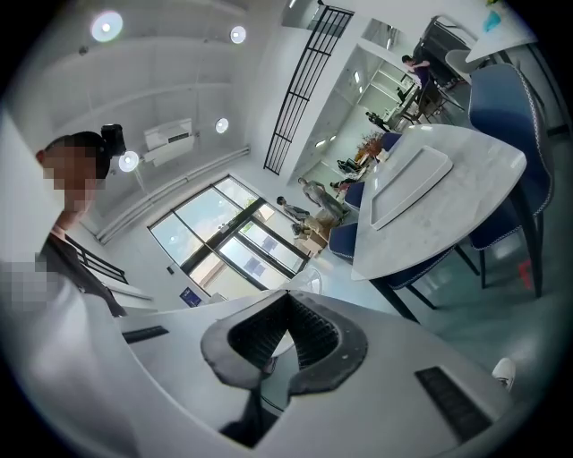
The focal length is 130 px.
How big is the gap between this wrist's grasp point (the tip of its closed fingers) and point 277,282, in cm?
372.3

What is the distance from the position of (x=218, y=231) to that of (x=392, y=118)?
6.867m

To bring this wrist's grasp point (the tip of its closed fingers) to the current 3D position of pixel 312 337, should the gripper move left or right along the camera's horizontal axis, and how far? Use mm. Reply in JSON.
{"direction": "right", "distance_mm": 24}

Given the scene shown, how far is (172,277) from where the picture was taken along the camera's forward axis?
242.3 centimetres

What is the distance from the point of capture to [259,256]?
145.57 inches

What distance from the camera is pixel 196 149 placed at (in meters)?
3.650

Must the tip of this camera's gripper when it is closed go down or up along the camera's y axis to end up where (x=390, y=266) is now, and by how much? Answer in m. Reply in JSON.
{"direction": "down", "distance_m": 0.064}

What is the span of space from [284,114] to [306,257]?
14.953 feet

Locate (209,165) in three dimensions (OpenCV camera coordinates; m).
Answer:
(-2.618, -1.948, 3.964)

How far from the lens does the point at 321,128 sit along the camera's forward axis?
158.63 inches

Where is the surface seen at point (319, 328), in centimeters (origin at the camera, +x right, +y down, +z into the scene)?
(1.9, 6.4, 6.9)

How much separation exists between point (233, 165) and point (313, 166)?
3.558 m

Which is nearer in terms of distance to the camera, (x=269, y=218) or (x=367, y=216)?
(x=367, y=216)

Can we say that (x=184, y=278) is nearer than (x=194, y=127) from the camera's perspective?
Yes

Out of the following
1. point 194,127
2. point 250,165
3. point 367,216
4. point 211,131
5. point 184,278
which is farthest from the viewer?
point 250,165

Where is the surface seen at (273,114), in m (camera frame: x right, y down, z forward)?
(-0.442, -3.505, 3.643)

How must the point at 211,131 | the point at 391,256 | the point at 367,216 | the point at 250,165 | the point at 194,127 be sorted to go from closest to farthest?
the point at 391,256, the point at 367,216, the point at 194,127, the point at 211,131, the point at 250,165

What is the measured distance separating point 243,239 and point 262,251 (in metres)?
0.655

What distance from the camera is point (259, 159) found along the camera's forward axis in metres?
5.161

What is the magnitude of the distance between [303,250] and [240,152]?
14.189ft

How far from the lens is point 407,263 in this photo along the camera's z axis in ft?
0.863

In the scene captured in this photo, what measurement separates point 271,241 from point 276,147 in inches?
131.43

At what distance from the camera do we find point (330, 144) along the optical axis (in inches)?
220.19

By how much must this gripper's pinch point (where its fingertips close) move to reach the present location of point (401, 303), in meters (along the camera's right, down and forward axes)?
(0.481, 0.279, 0.308)

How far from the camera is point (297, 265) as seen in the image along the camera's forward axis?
153.96 inches

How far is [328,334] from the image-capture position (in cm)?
6.1

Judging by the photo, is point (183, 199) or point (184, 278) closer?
point (184, 278)
